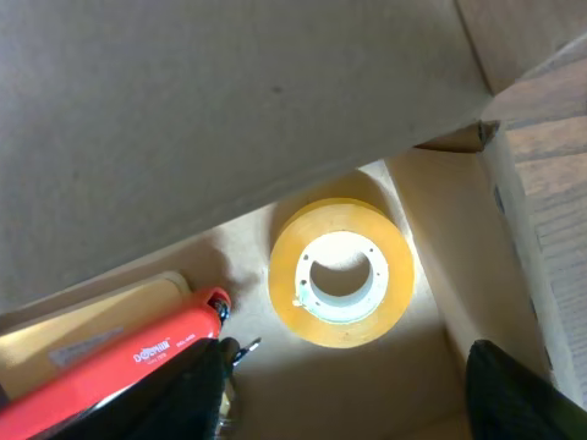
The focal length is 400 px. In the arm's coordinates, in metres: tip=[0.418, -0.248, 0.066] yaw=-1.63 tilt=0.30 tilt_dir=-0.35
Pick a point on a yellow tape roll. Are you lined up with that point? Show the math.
Yellow tape roll: at (334, 322)
Going straight down, the gripper lands at: (325, 279)
Offset right in the image ≈ 0.004 m
Offset up in the image ≈ -0.015 m
Image right, in the arm's axes = (cos(yaw), sin(yaw)) = (cos(-1.63), sin(-1.63)) = (-0.059, -0.998)
Image up, in the arm's axes = (-sin(yaw), cos(yaw)) = (0.998, -0.059)
Move = offset right × image right + offset up × image up = 0.004 × (-0.059, -0.998) + (-0.015) × (0.998, -0.059) = (-0.015, -0.003) m
Target = tip + move = (0.418, -0.248) + (-0.015, -0.003) = (0.403, -0.251) m
Length of the move = √((-0.015)² + (-0.003)²) = 0.015 m
Lined up (within 0.02 m)? 0.015 < 0.02, so yes
